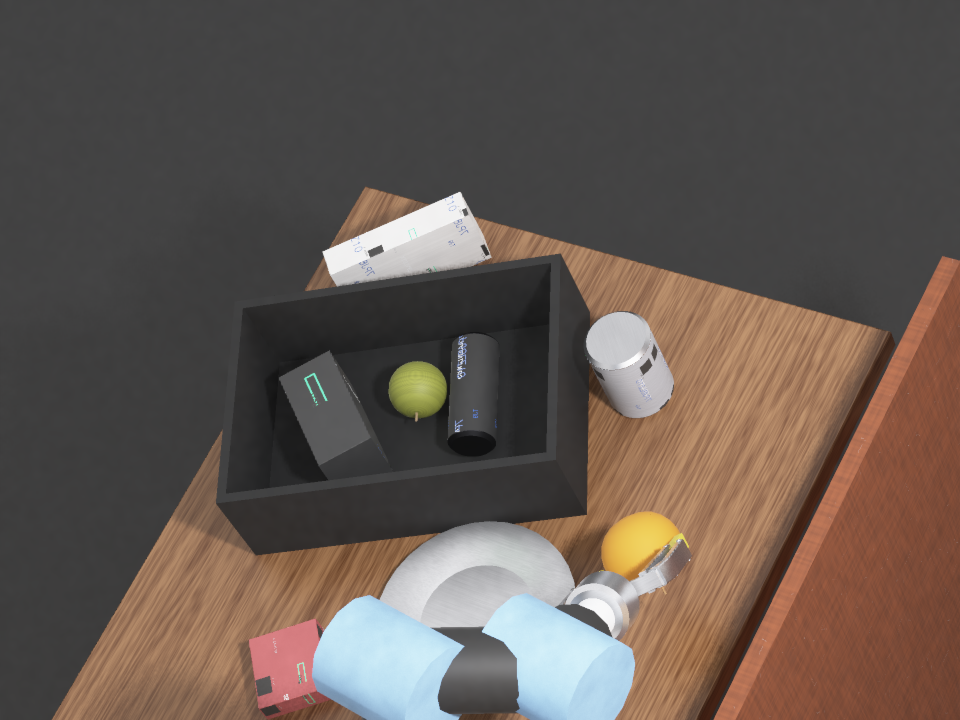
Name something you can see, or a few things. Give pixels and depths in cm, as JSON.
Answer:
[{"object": "box", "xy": [411, 245], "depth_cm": 330.1}]

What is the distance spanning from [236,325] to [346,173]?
110.6cm

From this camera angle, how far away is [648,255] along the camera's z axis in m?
4.096

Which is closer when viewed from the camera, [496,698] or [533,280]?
[496,698]

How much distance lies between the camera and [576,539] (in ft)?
10.253

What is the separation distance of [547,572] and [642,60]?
1.367m

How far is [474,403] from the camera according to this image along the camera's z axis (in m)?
3.191

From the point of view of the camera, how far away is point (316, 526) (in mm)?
3179

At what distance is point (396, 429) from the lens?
3.268 metres

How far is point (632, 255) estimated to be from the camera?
4.104 metres

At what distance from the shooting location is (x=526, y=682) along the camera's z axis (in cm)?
260.1

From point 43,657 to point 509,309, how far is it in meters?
1.116

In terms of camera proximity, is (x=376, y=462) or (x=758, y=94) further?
(x=758, y=94)

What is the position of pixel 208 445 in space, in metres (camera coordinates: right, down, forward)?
(-0.385, 0.121, 4.153)

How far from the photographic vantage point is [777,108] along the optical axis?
416.3 cm

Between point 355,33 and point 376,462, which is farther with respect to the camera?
point 355,33

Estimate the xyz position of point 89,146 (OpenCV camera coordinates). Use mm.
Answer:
(-604, -330, 4527)

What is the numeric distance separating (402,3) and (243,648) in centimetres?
157.0
